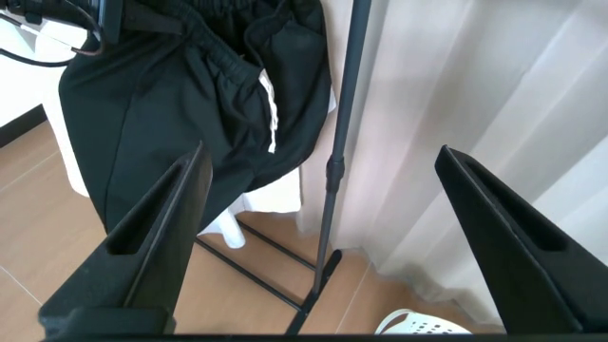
What depth does the camera see pixel 533,68 at? (in meters) Roughly is fine.
0.45 m

How far back from the lens is pixel 408,134? (in meters) Roughly is fine.
0.70 m

camera to pixel 400,76 distance pls
(in meters) Roughly is fine.
0.59 m

How far is pixel 400,76 located from pixel 408,134? (in meters) Roughly is fine.
0.16 m

Taking depth into account, what's the distance between pixel 34,193 and pixel 446,36? (in meters) Roughly is fine.
1.75 m

How long would a straight line from pixel 22,205 to pixel 533,68 be? (in meters) Roughly is fine.
1.87 m

How far away from the viewer does pixel 34,193 sit? (in meters) Roughly is fine.
1.39 m

